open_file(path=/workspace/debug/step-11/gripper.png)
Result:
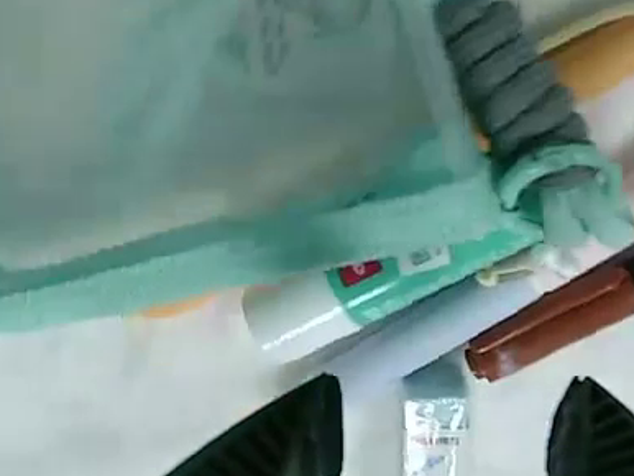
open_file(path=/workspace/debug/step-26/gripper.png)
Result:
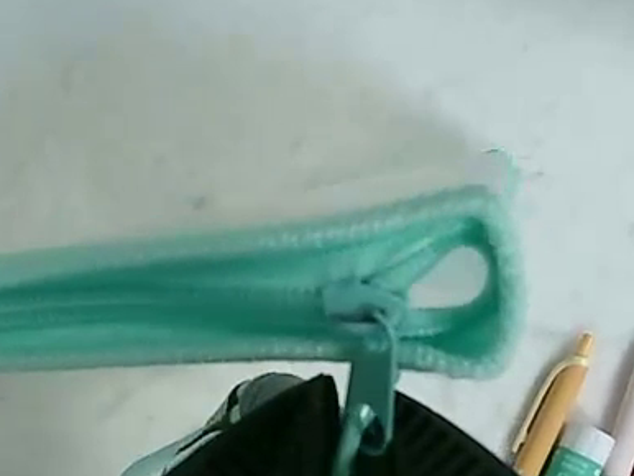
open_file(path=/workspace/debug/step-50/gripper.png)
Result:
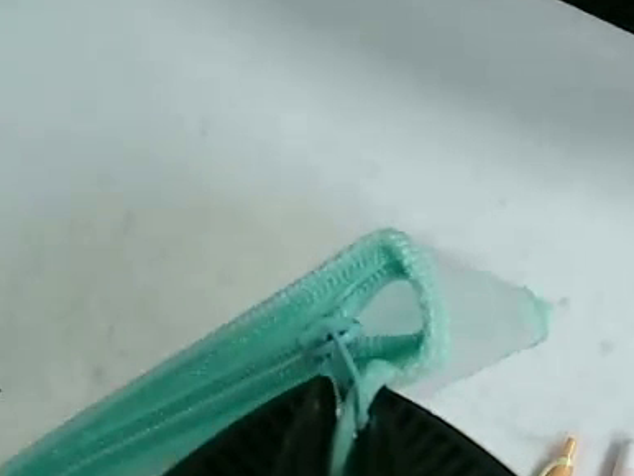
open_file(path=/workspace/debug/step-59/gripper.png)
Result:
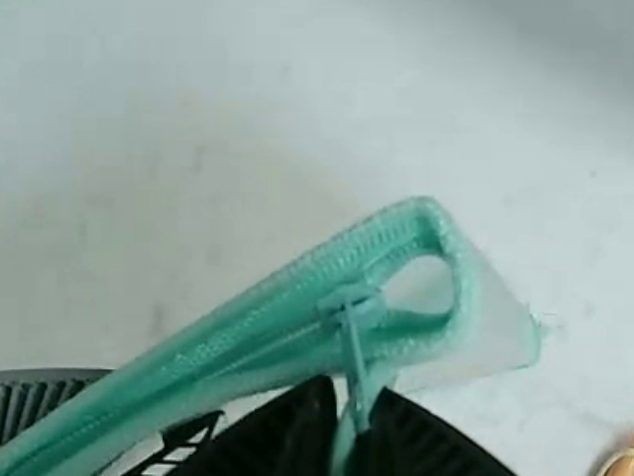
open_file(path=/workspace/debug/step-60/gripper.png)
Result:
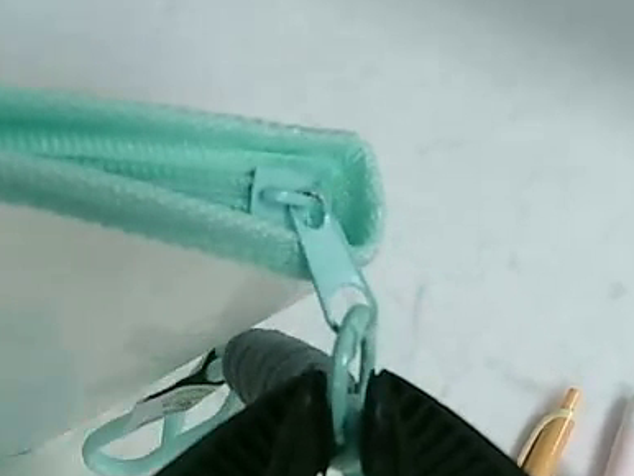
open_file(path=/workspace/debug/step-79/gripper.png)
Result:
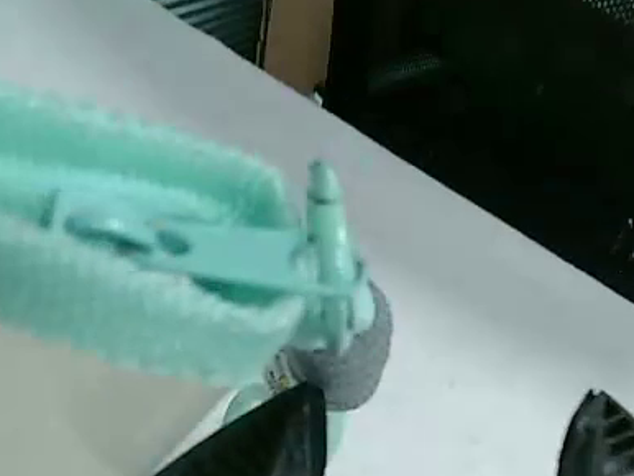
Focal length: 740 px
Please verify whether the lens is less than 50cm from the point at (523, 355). yes
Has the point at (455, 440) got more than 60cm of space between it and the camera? no
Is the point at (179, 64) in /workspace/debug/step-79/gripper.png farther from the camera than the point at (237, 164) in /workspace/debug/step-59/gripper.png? yes
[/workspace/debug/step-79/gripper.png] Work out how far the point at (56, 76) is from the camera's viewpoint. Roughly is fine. about 43cm
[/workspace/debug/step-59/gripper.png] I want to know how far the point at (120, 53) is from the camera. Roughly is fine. about 39cm
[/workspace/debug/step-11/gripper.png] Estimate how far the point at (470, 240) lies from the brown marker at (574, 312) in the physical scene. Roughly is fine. about 3cm
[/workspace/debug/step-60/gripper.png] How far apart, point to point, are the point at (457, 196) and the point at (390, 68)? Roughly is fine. about 7cm
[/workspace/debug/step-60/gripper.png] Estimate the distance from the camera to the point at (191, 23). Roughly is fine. about 34cm
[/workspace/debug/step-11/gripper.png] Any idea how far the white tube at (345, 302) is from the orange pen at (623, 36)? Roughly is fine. about 8cm
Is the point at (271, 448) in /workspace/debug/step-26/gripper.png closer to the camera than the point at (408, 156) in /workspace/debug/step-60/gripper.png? yes
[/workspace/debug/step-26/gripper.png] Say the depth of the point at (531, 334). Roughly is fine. about 31cm
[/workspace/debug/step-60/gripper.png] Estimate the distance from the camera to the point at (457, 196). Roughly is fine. about 32cm
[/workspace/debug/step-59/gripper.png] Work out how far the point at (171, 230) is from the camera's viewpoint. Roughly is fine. about 36cm
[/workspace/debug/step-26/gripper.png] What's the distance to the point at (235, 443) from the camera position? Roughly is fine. about 12cm
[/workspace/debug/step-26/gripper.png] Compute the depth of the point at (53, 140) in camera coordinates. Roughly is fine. about 32cm
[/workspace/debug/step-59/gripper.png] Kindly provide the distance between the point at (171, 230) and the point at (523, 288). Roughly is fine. about 17cm
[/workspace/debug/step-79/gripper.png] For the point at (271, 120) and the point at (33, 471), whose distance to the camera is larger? the point at (271, 120)
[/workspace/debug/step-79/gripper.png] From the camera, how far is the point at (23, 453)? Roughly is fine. about 27cm
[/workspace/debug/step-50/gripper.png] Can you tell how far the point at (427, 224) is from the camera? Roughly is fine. about 39cm
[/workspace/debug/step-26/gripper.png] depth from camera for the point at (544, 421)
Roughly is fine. about 30cm
